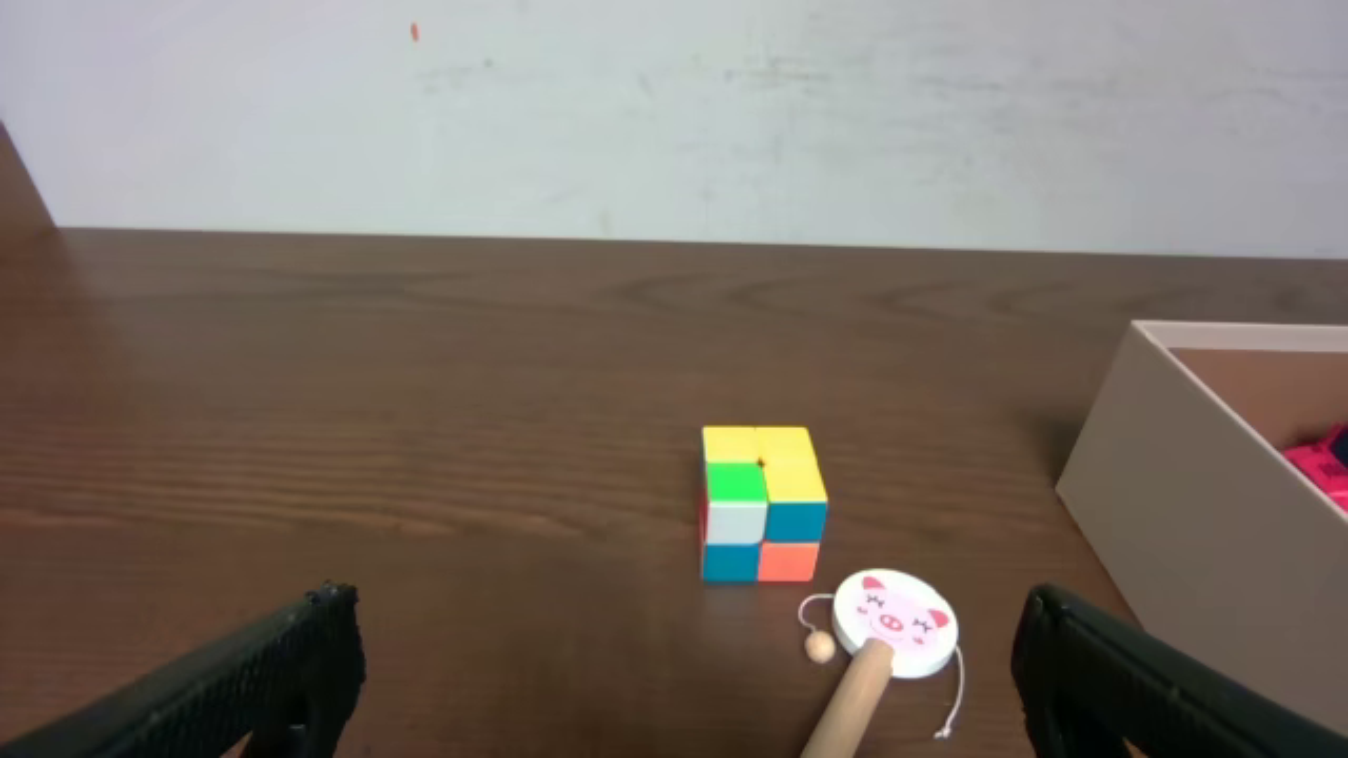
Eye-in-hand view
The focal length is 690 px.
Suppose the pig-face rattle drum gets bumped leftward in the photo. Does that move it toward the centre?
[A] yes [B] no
[A] yes
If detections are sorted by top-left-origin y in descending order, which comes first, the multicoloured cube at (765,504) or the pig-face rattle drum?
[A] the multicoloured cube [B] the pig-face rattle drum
[B] the pig-face rattle drum
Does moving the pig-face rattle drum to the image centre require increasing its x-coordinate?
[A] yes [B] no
[B] no
